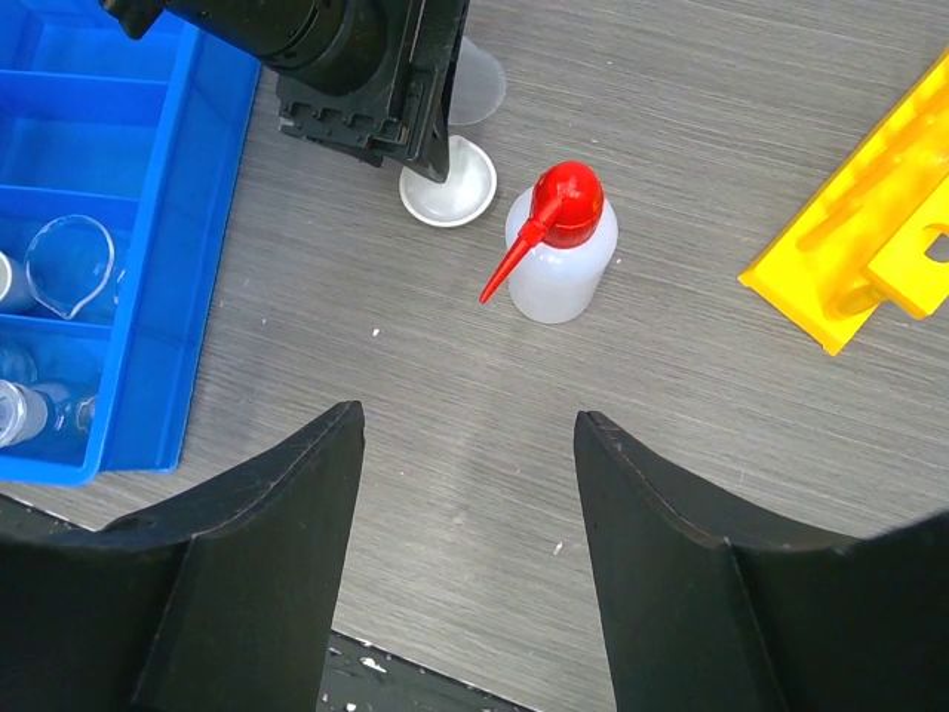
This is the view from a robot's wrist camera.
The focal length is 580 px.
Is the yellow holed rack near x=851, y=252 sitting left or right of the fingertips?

right

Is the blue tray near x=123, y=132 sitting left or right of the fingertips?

left

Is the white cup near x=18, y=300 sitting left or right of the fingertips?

left

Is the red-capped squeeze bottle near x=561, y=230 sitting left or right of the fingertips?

right

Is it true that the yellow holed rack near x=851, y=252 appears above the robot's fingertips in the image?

yes

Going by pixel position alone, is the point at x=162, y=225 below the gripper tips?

no

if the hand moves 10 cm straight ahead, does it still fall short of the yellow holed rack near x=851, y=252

yes

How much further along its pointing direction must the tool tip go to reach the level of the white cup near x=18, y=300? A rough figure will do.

20 cm

